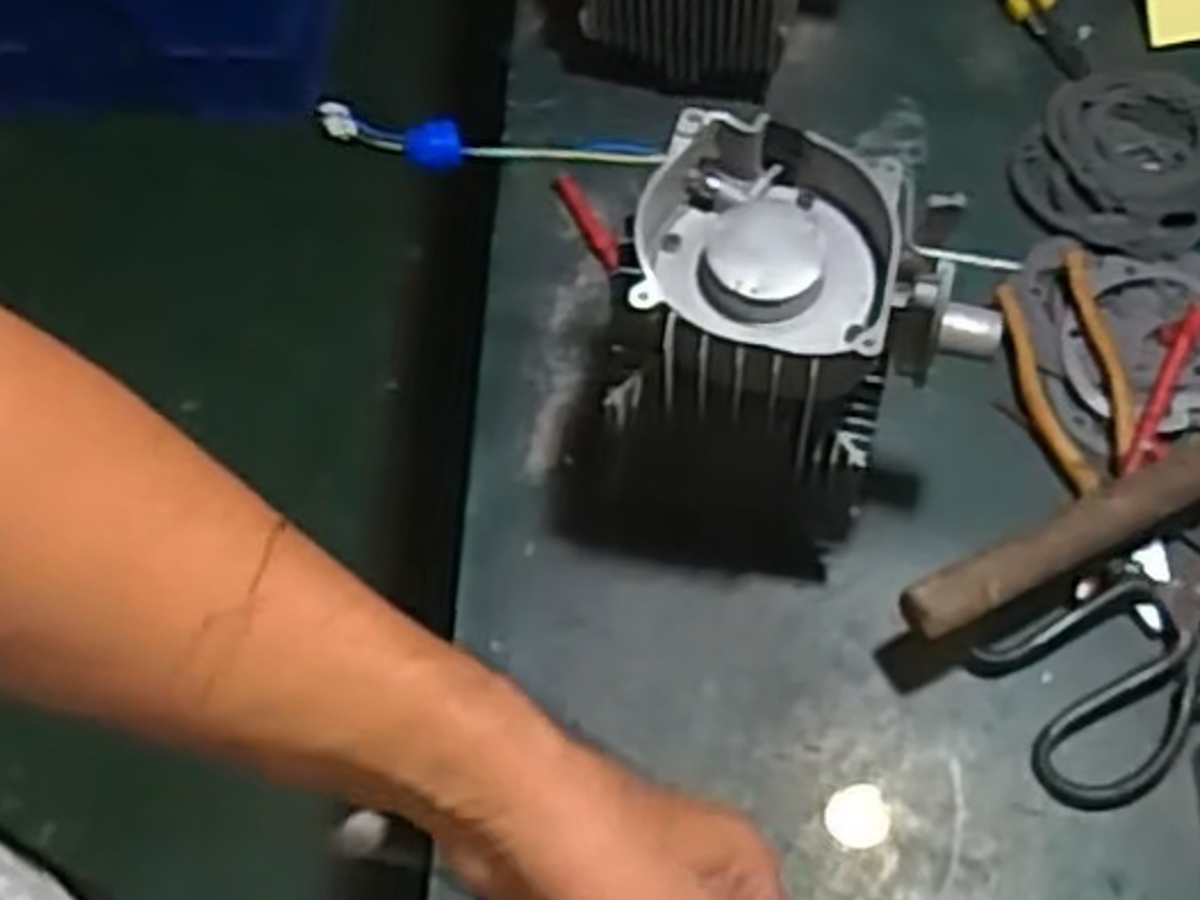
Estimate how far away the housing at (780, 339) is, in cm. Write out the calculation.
Edges: (763, 113), (765, 569)
True span ≈ 21.5 cm
Span in the image = √((765 - 763)² + (569 - 113)²) = 456 px
Focal length ≈ 1470 px
Distance = focal length · true span / span in the image = 1470 · 21.5 / 456 = 69.3 cm
